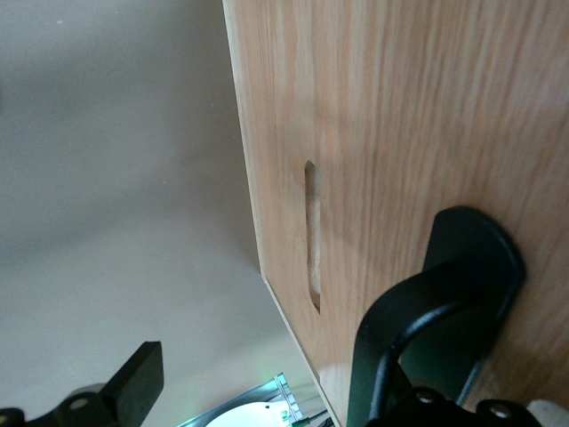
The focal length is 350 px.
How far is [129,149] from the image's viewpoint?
29.6 centimetres

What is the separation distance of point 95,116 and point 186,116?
2.78 inches

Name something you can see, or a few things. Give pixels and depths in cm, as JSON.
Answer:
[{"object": "top drawer", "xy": [418, 133], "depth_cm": 11.1}]

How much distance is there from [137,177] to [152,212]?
0.128 feet

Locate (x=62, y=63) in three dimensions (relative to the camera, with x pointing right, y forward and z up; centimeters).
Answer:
(-16.3, 24.8, 11.2)

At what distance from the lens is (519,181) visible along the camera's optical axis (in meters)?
0.083

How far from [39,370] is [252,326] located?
9.79 inches

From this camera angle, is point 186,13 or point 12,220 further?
point 12,220

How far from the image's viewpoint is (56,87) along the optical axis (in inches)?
10.00

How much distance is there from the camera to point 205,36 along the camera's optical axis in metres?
0.275

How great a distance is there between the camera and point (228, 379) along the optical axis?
0.527m

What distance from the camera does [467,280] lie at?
10.1 cm

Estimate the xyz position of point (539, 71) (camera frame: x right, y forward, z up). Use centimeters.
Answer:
(5.3, 7.2, 3.1)

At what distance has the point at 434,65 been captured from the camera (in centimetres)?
9.7

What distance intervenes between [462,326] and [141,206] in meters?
0.296

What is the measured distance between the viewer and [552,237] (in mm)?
79

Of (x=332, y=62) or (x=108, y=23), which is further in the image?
(x=108, y=23)

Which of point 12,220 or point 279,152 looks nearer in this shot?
point 279,152
